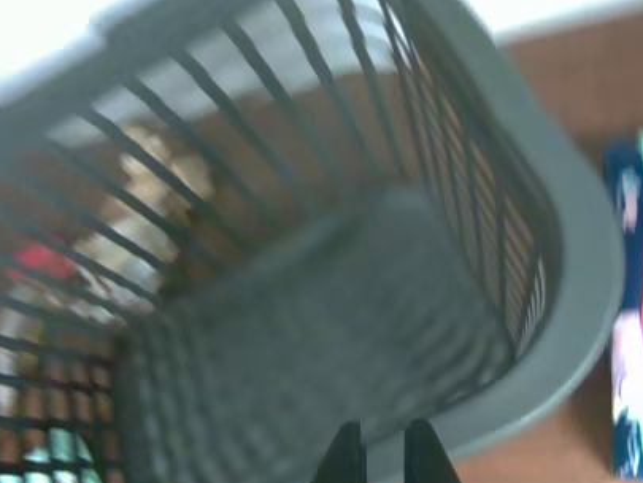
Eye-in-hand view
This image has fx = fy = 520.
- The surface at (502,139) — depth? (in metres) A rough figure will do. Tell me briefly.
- Relative to the camera, the surface at (502,139) sits at a depth of 0.21 metres.
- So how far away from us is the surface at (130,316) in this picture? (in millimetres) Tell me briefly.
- From the lens, the surface at (130,316) is about 545 millimetres away.
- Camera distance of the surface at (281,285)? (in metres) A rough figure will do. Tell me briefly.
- From the lens, the surface at (281,285) is about 0.51 metres away.
